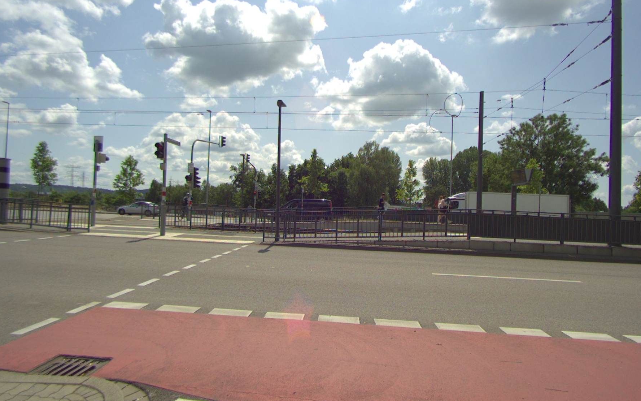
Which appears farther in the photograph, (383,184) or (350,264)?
(383,184)

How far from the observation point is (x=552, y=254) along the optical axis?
10.7 meters

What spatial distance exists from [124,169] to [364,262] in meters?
43.4

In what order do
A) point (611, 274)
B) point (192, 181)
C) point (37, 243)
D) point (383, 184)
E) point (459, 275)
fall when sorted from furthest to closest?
1. point (383, 184)
2. point (192, 181)
3. point (37, 243)
4. point (611, 274)
5. point (459, 275)

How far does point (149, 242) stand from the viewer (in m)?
10.7

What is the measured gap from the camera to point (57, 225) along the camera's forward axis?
12.6 m

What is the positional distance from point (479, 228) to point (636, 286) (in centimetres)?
475

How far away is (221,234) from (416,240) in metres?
6.99

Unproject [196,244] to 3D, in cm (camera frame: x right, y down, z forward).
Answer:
(-373, 126, 1063)

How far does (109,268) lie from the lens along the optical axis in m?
6.78

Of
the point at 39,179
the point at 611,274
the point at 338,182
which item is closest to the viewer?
the point at 611,274

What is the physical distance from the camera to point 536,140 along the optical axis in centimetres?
5982

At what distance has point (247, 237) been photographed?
1241 centimetres

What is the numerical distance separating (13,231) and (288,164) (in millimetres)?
60424

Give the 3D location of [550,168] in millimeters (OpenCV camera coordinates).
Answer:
(32926, -4374, 51342)

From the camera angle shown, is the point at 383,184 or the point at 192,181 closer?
the point at 192,181

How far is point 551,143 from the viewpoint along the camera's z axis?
2063 inches

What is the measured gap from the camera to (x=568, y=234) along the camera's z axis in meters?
11.3

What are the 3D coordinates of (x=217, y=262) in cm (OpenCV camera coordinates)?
(-232, 134, 791)

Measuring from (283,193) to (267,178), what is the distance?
4941 mm

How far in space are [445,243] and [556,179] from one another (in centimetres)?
5275

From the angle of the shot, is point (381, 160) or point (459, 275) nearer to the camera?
point (459, 275)

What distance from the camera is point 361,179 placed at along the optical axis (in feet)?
211
